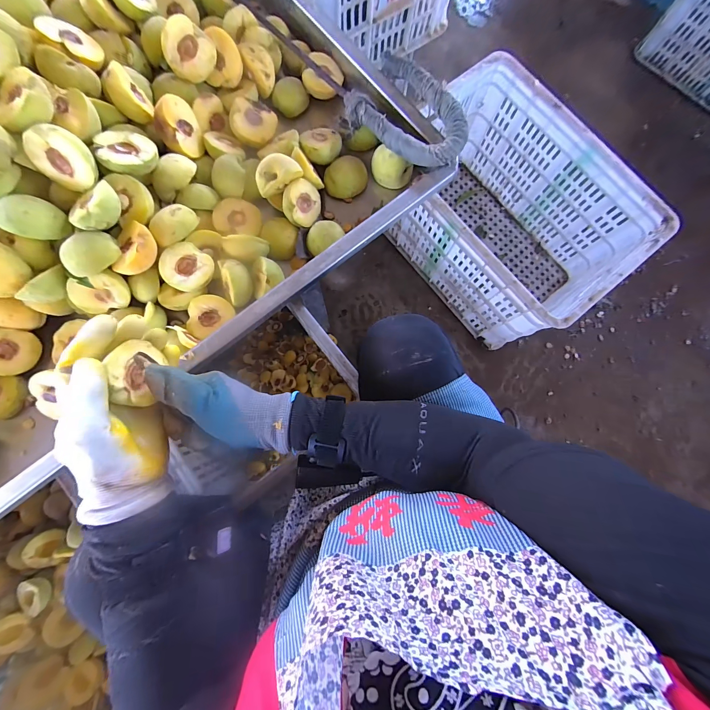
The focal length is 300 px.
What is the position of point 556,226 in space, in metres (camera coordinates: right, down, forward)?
(0.549, -0.352, 0.825)

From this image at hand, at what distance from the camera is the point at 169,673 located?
9.59 inches

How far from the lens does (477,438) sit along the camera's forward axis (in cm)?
27.9

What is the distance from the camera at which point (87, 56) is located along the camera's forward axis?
0.368m

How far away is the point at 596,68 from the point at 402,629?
1.539 m

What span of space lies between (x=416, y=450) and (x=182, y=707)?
0.271 meters

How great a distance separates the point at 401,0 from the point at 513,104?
334 millimetres

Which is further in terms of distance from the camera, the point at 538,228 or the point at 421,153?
the point at 538,228

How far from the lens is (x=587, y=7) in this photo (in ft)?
3.483

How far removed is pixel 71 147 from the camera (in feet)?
1.025

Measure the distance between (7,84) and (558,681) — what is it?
0.643 metres

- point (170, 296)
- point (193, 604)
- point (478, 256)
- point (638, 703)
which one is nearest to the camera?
point (638, 703)

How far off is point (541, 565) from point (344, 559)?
0.121 meters

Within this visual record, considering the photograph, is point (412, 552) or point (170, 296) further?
point (170, 296)

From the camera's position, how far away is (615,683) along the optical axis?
125 millimetres

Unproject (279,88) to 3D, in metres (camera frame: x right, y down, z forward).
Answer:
(-0.113, -0.398, 0.452)

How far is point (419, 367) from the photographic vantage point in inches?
13.09

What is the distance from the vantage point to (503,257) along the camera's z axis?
0.891 meters

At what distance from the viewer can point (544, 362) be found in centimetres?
86.3

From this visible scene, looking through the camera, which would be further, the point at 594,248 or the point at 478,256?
the point at 594,248

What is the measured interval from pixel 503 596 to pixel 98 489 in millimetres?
300

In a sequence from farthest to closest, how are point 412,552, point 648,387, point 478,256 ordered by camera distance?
point 648,387 → point 478,256 → point 412,552

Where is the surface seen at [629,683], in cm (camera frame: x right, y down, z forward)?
(11.1, 13.3, 12.2)
